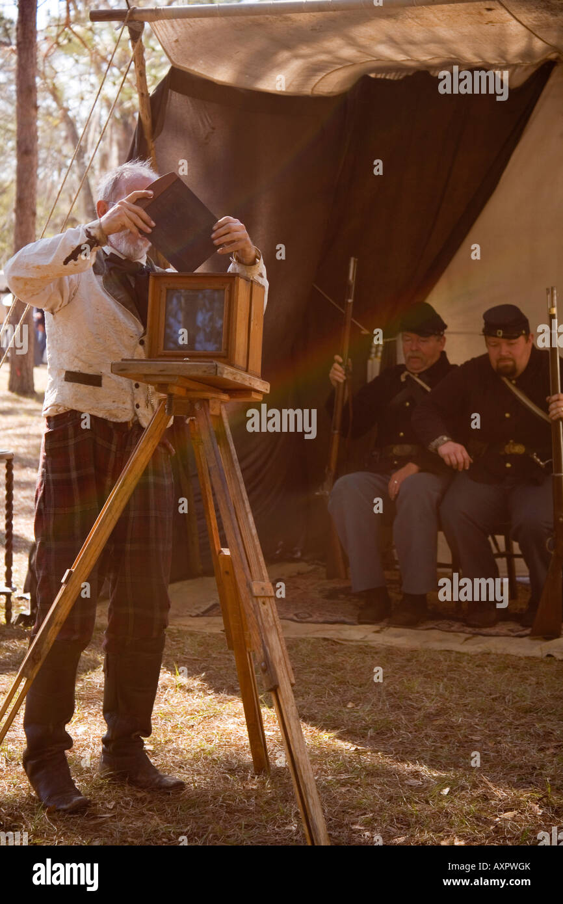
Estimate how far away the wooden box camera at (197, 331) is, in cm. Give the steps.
Edges: (146, 325), (263, 325)
Physical span ~ 29.6 cm
Apparent span = 263 - 146 = 117 px
Focal length ~ 970 px
Depth = focal length * physical span / apparent span = 970 * 29.6 / 117 = 245.4 cm
